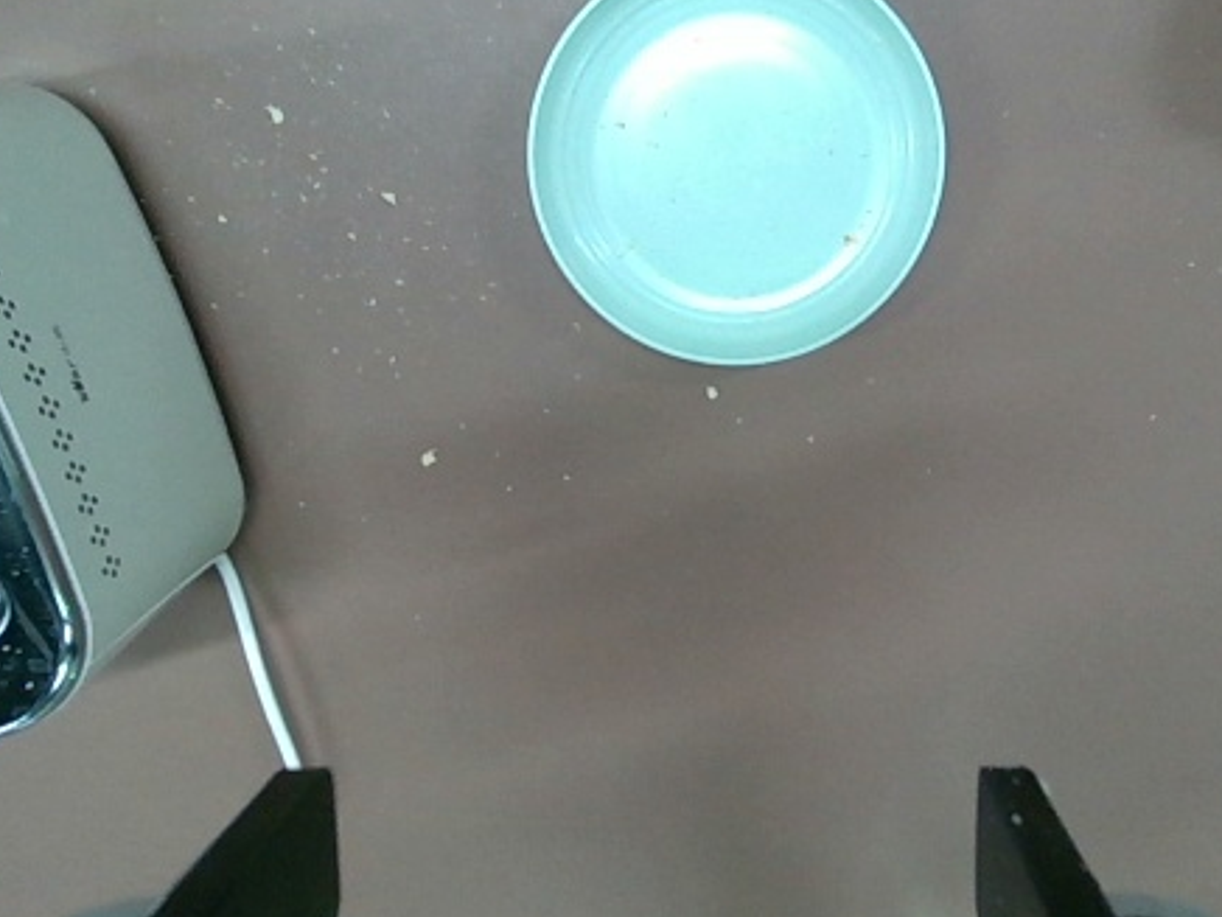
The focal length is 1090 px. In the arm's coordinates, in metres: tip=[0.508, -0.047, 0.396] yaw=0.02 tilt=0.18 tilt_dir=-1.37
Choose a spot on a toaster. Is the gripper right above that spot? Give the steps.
Toaster: at (32, 472)
Spot straight below the gripper: (682, 301)
Error right in the picture ≈ -0.232 m
Error up in the picture ≈ -0.024 m
Picture right, in the arm's axes = (cos(yaw), sin(yaw)) = (cos(0.02), sin(0.02)) = (1.000, 0.020)
Picture up, in the arm's axes = (-sin(yaw), cos(yaw)) = (-0.020, 1.000)
Move = error right × picture right + error up × picture up = -0.232 × (1.000, 0.020) + (-0.024) × (-0.020, 1.000) = (-0.232, -0.029) m
Target = tip + move = (0.508, -0.047) + (-0.232, -0.029) = (0.276, -0.076) m
Length of the move = √((-0.232)² + (-0.029)²) = 0.234 m
Lined up (within 0.02 m)? 0.234 ≥ 0.02, so no
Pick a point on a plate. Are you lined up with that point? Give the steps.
Plate: at (735, 136)
Spot straight below the gripper: (682, 301)
Error right in the picture ≈ 0.029 m
Error up in the picture ≈ 0.080 m
Picture right, in the arm's axes = (cos(yaw), sin(yaw)) = (cos(0.02), sin(0.02)) = (1.000, 0.020)
Picture up, in the arm's axes = (-sin(yaw), cos(yaw)) = (-0.020, 1.000)
Move = error right × picture right + error up × picture up = 0.029 × (1.000, 0.020) + 0.080 × (-0.020, 1.000) = (0.027, 0.081) m
Target = tip + move = (0.508, -0.047) + (0.027, 0.081) = (0.535, 0.034) m
Length of the move = √(0.027² + 0.081²) = 0.085 m
Lined up (within 0.02 m)? 0.085 ≥ 0.02, so no
